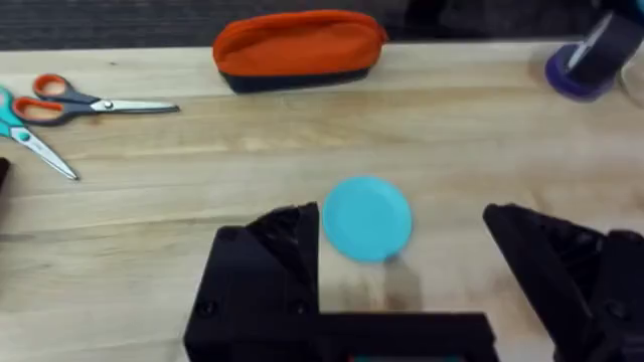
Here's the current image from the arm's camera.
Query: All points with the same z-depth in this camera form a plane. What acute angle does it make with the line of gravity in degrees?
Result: About 67°.
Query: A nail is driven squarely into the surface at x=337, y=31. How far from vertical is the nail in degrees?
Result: About 58°.
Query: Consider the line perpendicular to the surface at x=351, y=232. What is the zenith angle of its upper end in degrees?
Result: About 2°.
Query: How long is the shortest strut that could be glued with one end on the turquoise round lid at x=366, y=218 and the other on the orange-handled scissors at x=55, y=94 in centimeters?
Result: About 24.3 centimetres.
